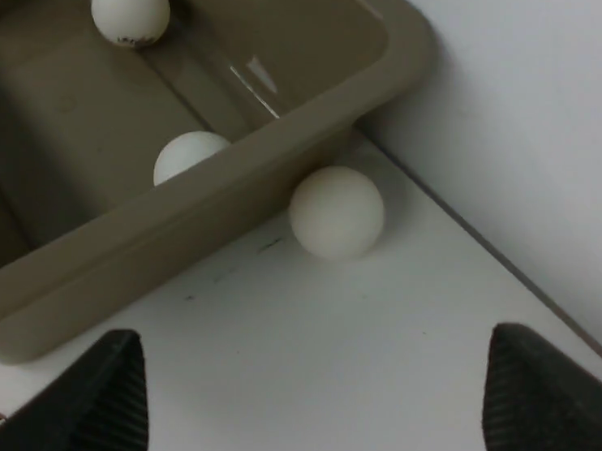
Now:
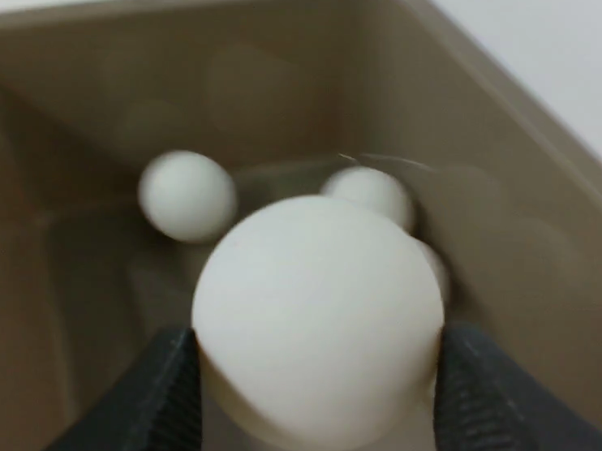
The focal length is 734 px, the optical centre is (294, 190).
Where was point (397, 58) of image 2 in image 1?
out of view
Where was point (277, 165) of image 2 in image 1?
out of view
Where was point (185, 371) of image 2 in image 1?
on the gripper
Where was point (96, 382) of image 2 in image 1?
out of view
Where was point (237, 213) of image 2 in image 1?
out of view
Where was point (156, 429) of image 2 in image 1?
on the gripper
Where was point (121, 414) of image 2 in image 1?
on the gripper
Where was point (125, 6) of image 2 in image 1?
out of view
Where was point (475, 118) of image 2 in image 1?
out of view
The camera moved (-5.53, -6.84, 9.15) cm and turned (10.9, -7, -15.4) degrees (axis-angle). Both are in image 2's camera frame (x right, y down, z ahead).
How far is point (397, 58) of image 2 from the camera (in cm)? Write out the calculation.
Match in image 1: out of view, so can't triangulate
Depth ~ 33.4 cm
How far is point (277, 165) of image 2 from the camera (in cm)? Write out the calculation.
Match in image 1: out of view, so can't triangulate
Depth ~ 37.4 cm
